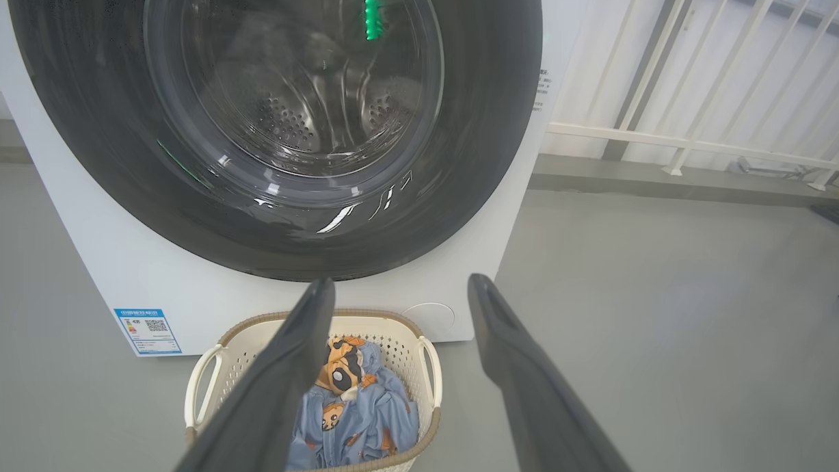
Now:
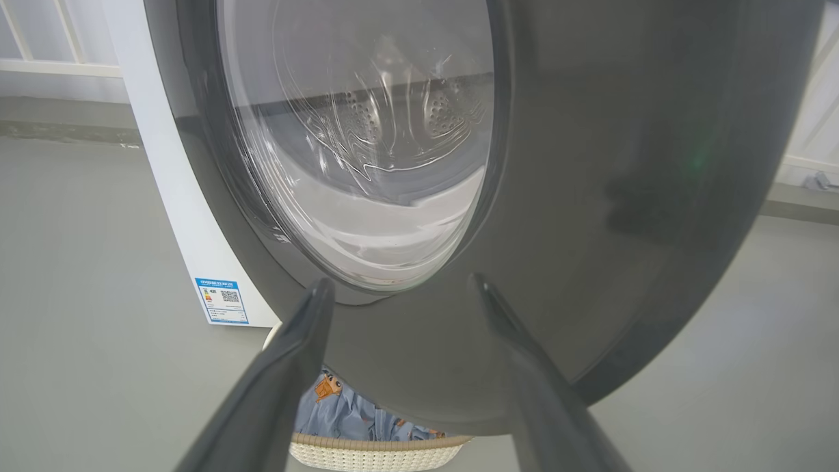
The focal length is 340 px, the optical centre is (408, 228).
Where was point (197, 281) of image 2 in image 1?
[117, 312]
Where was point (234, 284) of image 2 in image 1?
[159, 311]
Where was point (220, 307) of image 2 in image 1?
[147, 338]
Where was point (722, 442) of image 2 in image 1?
[669, 419]
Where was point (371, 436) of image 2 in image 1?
[320, 460]
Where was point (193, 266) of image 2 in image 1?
[110, 296]
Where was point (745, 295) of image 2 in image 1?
[681, 275]
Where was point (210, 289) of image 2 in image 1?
[133, 319]
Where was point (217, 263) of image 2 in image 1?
[137, 290]
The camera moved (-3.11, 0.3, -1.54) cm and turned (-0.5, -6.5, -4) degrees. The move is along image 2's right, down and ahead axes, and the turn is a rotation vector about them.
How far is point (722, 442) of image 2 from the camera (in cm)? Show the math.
Same point in image 1: (669, 419)
Lens distortion: too large to triangulate
Depth: about 53.3 cm
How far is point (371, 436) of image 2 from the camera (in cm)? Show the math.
Same point in image 1: (320, 460)
Lens distortion: small
With the camera's turn undone = (320, 460) rotated by (0.5, 6.5, 4) degrees = (345, 445)
Disparity in x = 345 - 371 = -26 px
Pixels from centre = 345 - 408 = -63 px
Depth = (focal length * move right - pixels from centre * move ahead) / disparity = (340 * (-3.11) - (-63) * (-1.54)) / (-26) = (-1057.4 - 97.02) / (-26) = -1154.42 / (-26) = 44.4 cm
